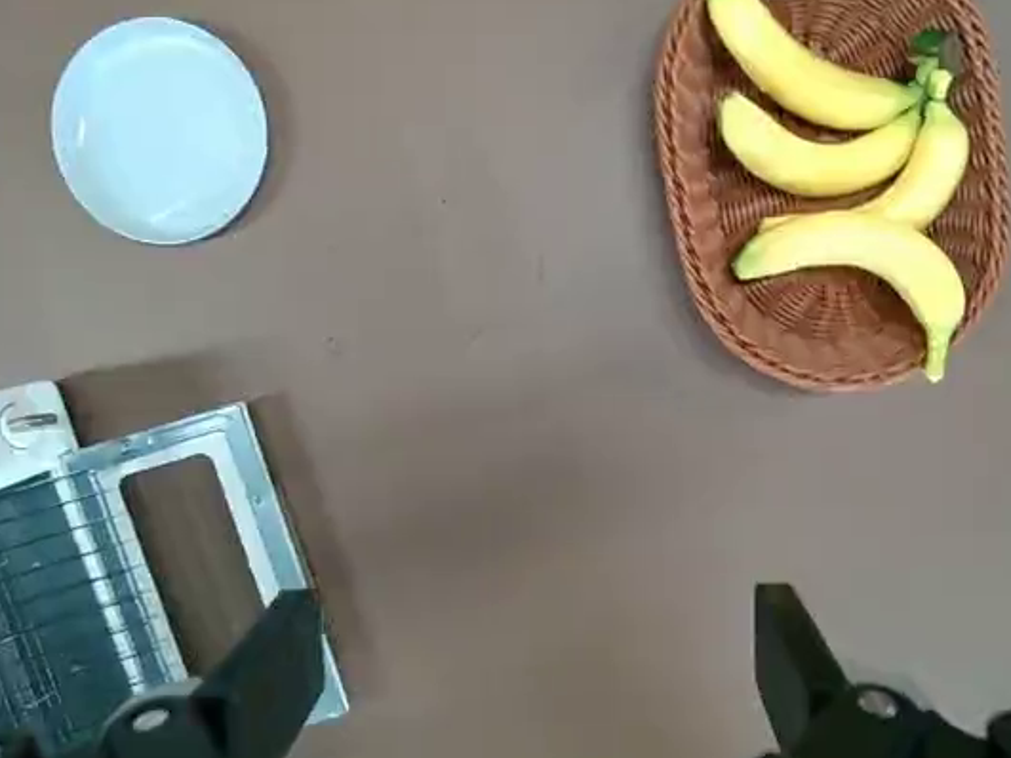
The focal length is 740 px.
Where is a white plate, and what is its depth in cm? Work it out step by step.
Location: (158, 130)
Opposite edges: (159, 18), (159, 244)
Span in the image = 244 - 18 = 226 px
Physical span ≈ 18.8 cm
Depth = focal length · physical span / span in the image = 740 · 18.8 / 226 = 61.6 cm
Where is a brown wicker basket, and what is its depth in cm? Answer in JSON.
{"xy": [829, 319], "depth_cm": 59.7}
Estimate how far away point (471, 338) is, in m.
0.632
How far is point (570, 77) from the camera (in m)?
0.605
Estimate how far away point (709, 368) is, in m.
0.623
